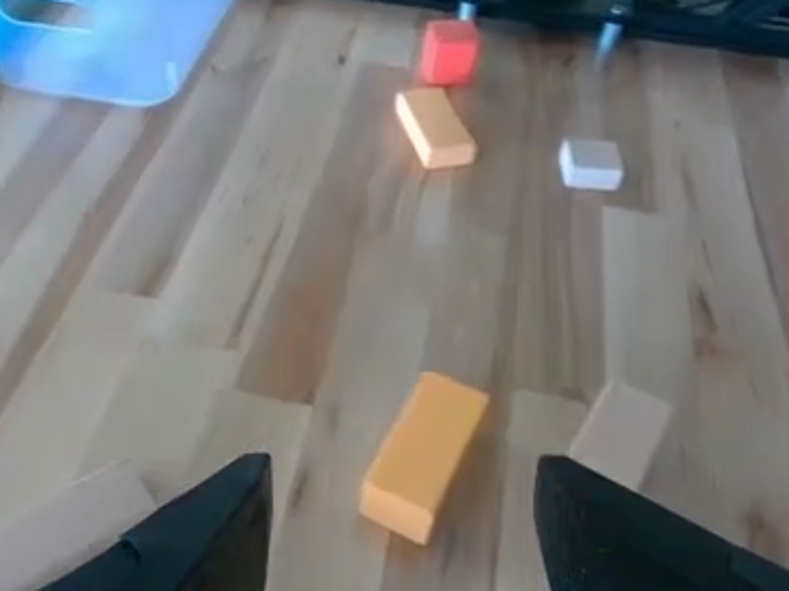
[request] If the photo were mistakenly rotated 180 degrees and then flipped top-to-bottom, which side of centre would the plain wood block located at x=618, y=433 be on, right or left? Return JSON.
[reply] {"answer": "left"}
[request] Passing an item from the spot of the orange block located at x=426, y=450 to the spot of the plain wood block located at x=618, y=433, which image direction does it move: left or right? Return JSON.
[reply] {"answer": "right"}
